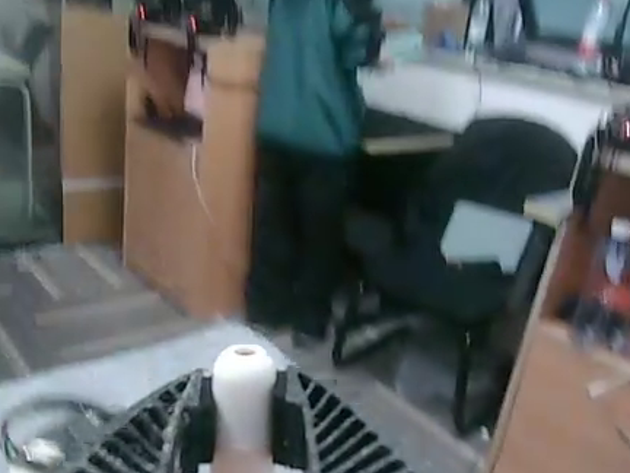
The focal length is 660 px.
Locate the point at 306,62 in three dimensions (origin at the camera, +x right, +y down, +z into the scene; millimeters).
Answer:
(-22, -457, 1761)

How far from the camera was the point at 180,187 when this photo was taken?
2.202m

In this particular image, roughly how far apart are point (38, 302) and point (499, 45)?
1.829 m

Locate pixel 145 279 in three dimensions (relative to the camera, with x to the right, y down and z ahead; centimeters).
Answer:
(-64.8, 16.4, 248.7)

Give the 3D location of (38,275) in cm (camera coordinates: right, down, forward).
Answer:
(-101.5, 14.2, 239.6)

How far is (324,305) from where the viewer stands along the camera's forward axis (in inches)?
80.71

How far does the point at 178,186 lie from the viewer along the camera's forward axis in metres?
2.210

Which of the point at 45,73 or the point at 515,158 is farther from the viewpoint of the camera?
the point at 45,73

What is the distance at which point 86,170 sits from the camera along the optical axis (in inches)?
102.87

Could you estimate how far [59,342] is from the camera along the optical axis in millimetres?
2026

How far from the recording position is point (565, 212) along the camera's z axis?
4.087 ft

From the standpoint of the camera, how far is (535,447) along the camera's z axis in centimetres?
134.6

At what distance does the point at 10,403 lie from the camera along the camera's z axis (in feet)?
2.056

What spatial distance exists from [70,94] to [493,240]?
1.638 metres

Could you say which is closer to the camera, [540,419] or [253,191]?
[540,419]

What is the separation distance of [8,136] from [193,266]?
88.1 cm

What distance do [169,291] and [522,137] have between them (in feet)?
4.333

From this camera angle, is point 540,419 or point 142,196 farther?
point 142,196

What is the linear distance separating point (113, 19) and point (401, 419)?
175.8cm

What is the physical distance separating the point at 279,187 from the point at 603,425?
1.106m

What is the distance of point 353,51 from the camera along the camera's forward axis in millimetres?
1724
